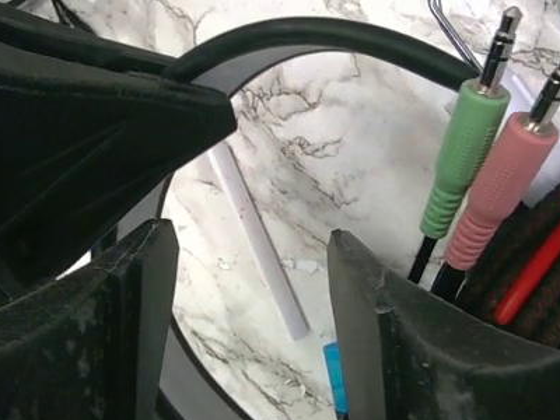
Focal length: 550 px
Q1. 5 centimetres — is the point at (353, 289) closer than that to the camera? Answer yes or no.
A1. No.

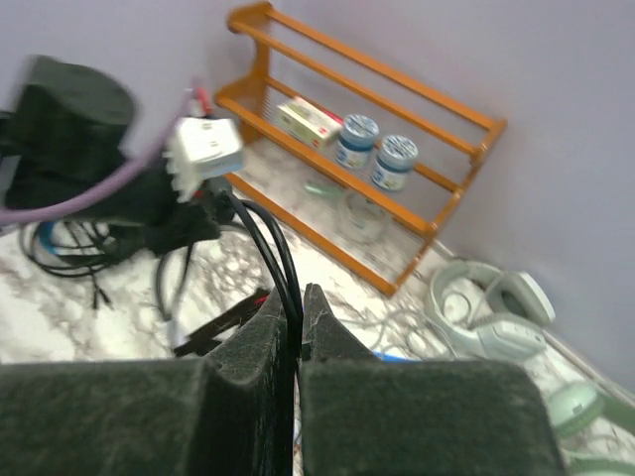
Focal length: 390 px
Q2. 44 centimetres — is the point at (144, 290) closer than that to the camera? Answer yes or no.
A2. No.

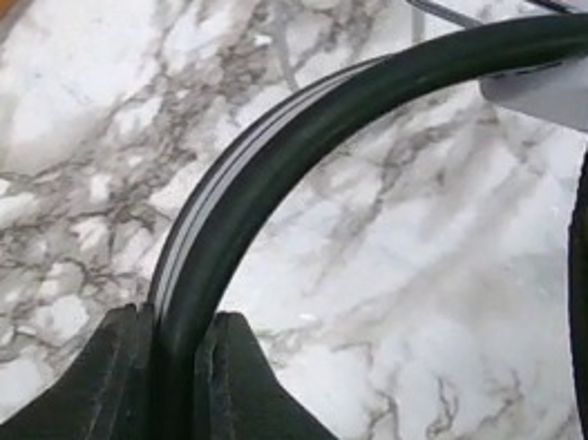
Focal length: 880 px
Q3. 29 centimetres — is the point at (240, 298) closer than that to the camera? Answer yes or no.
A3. No.

